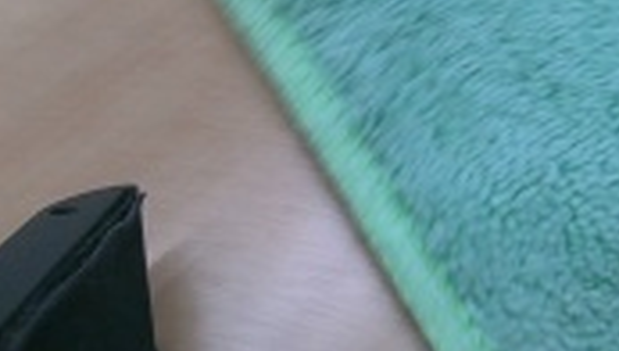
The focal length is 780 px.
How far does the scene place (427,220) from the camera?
0.356 ft

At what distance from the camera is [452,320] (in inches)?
4.02

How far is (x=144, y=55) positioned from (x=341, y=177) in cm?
3.6

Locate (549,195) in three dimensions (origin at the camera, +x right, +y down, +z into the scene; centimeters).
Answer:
(3.1, 0.3, 9.7)

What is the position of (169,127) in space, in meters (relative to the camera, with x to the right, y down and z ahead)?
(-0.020, -0.007, 0.117)

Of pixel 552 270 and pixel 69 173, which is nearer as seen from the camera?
pixel 552 270

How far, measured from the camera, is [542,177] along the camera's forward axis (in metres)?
0.10

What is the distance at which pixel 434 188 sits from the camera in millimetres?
110

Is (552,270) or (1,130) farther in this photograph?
(1,130)

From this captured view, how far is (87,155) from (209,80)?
21 mm

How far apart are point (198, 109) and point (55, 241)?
0.143 feet

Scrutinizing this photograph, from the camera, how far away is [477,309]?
0.10m

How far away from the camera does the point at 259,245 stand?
0.11m

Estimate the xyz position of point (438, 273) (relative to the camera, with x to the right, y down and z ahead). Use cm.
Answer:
(1.8, 1.4, 10.5)

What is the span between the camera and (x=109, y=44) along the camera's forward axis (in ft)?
0.41

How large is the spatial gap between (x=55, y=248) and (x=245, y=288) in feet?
0.11

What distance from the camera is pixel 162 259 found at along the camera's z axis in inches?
4.26

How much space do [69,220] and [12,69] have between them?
1.90 inches

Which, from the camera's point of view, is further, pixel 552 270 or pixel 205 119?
pixel 205 119

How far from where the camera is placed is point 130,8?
0.415ft
